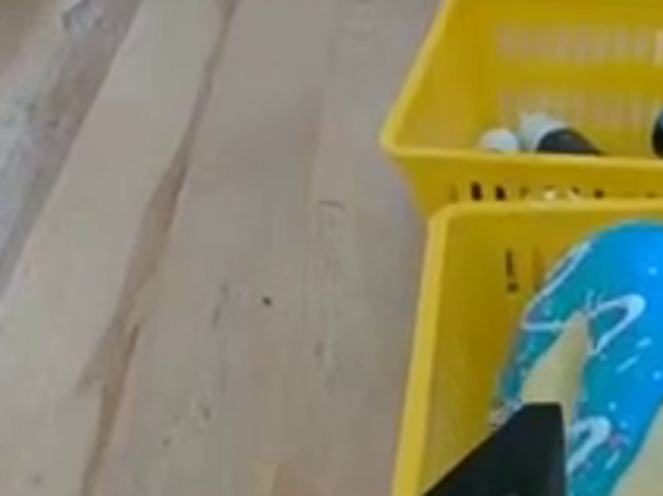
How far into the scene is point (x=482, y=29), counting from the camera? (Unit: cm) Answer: about 36.2 cm
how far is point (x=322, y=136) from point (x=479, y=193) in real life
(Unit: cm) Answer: about 13.3 cm
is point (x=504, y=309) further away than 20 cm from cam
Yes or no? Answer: yes
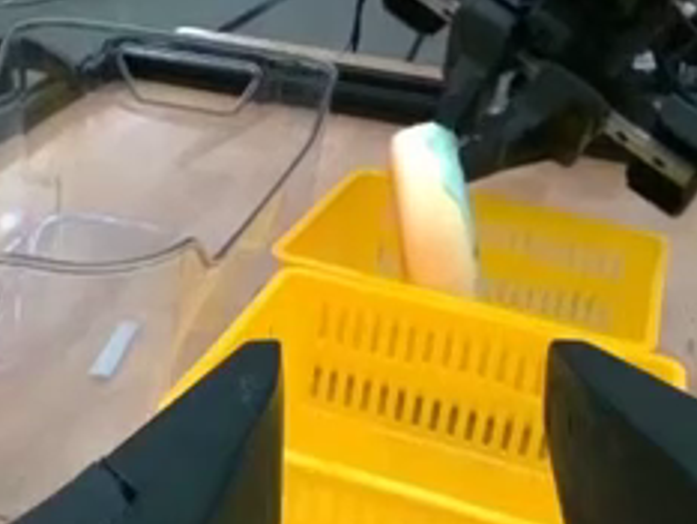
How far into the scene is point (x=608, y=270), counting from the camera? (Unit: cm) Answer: about 45.2 cm
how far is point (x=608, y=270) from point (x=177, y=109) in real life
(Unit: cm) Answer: about 39.2 cm
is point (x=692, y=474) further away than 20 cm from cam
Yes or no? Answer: no
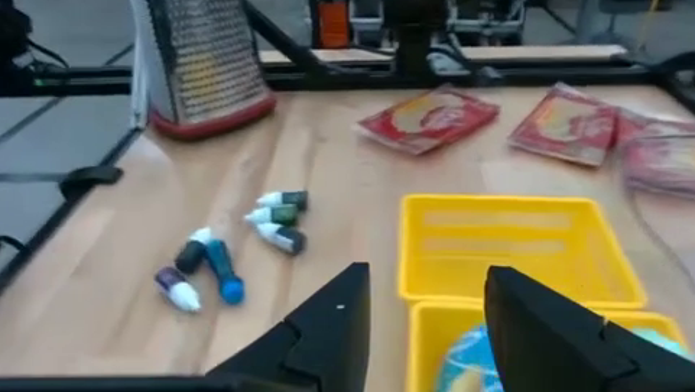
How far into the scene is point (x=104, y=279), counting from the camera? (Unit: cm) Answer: about 39.6 cm
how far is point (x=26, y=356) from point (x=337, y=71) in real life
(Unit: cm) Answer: about 49.8 cm
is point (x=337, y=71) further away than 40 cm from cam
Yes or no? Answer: yes
